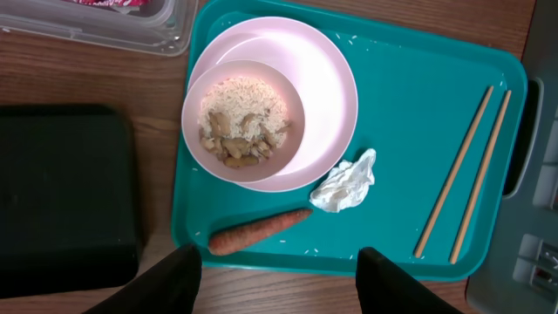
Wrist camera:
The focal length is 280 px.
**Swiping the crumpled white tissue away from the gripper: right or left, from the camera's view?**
Right

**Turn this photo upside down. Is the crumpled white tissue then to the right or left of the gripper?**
Left

